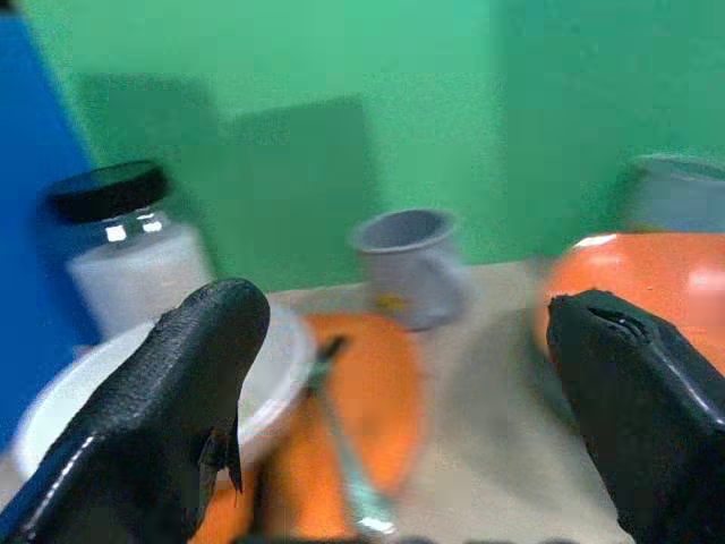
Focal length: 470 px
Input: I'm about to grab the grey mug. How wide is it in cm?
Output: I'd estimate 7.2 cm.
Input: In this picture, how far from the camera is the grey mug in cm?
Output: Around 34.0 cm.
